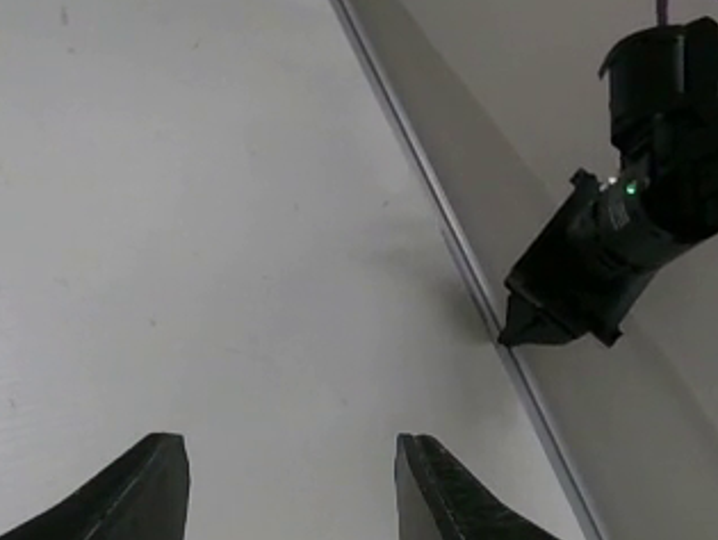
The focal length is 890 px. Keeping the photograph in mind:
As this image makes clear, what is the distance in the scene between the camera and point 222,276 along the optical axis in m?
0.466

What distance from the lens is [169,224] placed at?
0.457 m

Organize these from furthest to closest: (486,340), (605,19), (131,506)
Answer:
(605,19)
(486,340)
(131,506)

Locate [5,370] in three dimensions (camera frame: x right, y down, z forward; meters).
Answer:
(-0.142, 0.040, 0.349)

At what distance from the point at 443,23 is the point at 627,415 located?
0.348 m

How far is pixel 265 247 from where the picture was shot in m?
0.503

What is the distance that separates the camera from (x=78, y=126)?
0.443 meters

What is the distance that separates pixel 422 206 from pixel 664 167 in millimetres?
210

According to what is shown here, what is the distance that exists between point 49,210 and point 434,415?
25.9 cm

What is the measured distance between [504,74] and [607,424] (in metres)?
0.287

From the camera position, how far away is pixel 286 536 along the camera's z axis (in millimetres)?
412

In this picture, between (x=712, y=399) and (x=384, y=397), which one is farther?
(x=712, y=399)

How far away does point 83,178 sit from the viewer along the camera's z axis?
1.406ft

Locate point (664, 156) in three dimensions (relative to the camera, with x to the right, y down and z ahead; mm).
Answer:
(160, -59, 480)

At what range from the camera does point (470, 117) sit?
2.427 feet

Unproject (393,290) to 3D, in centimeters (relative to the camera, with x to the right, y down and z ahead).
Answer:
(2.1, 1.4, 57.4)

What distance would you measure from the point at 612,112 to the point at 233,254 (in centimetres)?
22.7

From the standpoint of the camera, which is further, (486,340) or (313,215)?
(486,340)

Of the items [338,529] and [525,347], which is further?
[525,347]

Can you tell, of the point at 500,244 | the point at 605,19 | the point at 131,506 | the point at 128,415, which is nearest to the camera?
the point at 131,506

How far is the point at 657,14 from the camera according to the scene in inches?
25.53

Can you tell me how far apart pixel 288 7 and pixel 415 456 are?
0.566 metres

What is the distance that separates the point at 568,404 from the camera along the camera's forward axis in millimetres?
703
